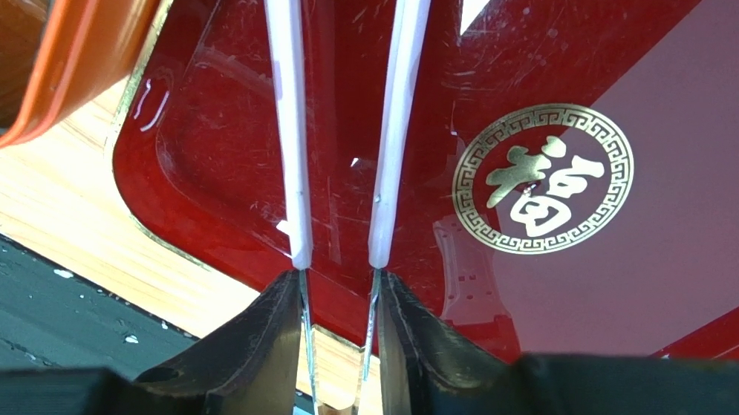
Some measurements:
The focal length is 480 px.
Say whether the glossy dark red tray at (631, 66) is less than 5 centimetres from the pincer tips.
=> no
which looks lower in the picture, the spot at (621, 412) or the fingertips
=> the spot at (621, 412)
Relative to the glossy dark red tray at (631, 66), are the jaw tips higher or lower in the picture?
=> lower
